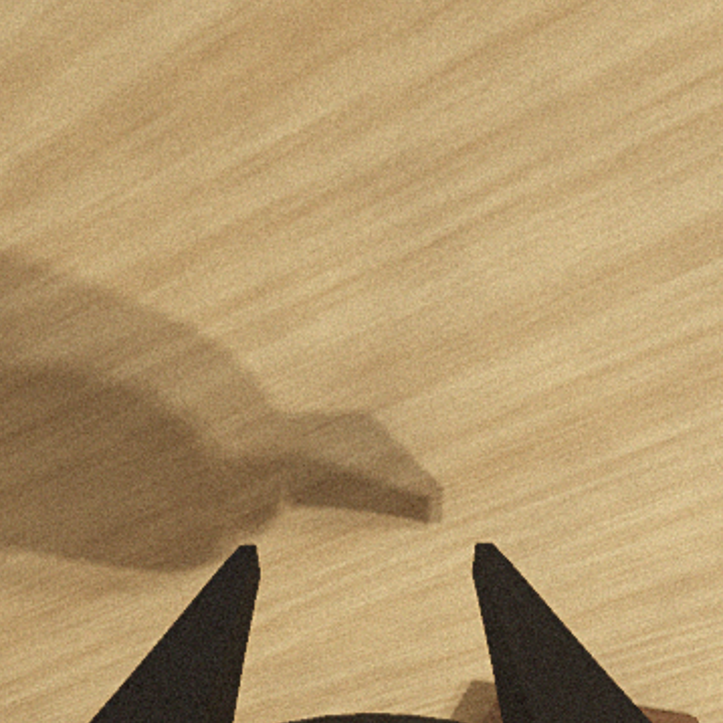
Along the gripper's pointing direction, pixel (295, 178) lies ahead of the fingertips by 2 centimeters.
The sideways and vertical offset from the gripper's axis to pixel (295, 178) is 2 centimeters to the left and 10 centimeters up.
